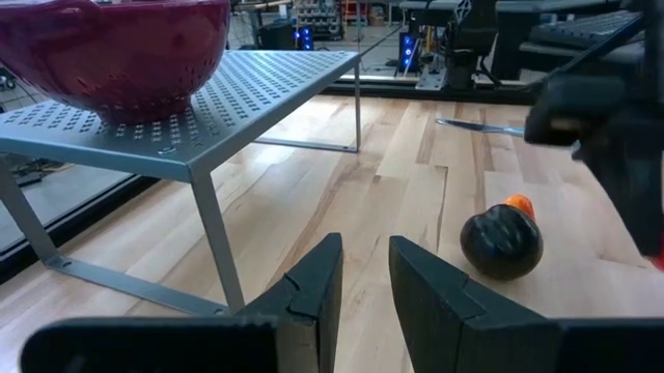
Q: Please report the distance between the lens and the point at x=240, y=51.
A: 0.471 meters
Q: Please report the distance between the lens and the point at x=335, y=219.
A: 0.349 meters
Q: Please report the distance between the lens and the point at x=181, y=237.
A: 0.335 meters
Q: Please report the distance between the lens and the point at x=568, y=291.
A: 0.254 meters
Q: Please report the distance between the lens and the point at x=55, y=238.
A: 0.328 meters
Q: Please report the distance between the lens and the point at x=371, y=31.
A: 5.270 meters
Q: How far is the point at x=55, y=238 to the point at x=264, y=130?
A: 0.262 meters
